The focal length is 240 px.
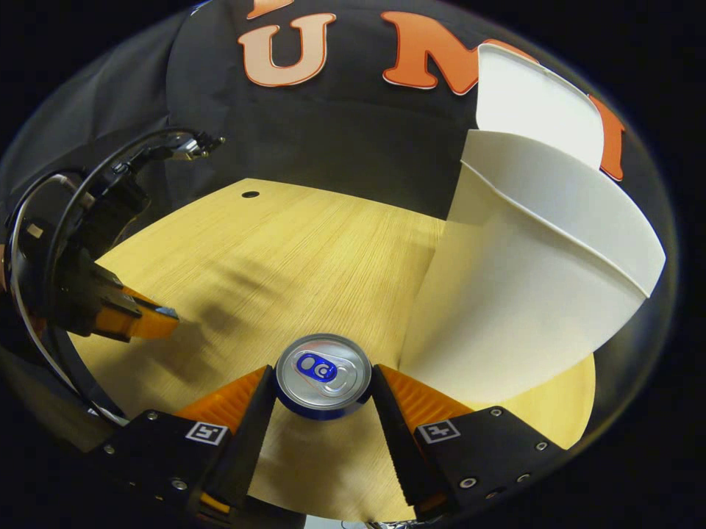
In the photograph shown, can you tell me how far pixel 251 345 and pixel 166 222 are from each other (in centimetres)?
47.2

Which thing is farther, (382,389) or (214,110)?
(214,110)

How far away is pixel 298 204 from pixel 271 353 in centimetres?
45.9

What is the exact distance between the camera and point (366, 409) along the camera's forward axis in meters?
0.218

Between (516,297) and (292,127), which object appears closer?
(516,297)

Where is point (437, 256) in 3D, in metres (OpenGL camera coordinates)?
(0.109, 0.012, -0.286)

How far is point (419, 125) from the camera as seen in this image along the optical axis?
436 mm

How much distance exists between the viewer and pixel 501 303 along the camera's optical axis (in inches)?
5.48

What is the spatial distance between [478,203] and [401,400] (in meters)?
0.161

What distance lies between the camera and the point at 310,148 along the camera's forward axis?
585 mm

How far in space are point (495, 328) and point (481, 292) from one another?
0.037m

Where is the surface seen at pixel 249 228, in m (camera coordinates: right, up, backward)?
(-0.225, 0.094, -0.477)

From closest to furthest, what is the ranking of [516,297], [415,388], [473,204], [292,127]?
[415,388]
[516,297]
[473,204]
[292,127]

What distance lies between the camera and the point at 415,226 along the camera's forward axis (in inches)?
22.92

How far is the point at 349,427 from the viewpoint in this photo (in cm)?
19.7

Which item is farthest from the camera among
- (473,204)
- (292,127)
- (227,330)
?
(292,127)

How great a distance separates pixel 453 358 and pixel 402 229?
1.368 feet

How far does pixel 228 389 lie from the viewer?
0.322 ft

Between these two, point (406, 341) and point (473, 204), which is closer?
point (473, 204)

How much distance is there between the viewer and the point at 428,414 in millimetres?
82

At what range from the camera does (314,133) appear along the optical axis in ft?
1.774

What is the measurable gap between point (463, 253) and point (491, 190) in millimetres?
68

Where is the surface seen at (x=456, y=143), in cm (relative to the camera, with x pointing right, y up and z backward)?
(25.1, 31.6, -43.8)
